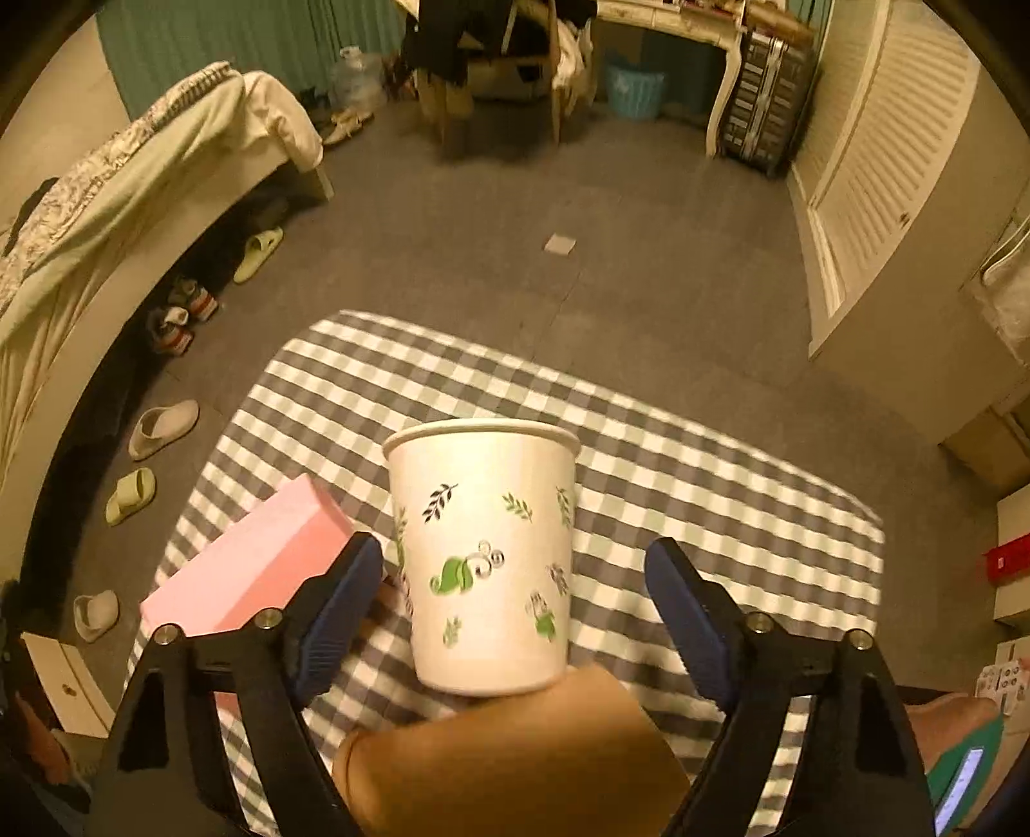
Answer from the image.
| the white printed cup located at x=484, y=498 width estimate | 5 cm |
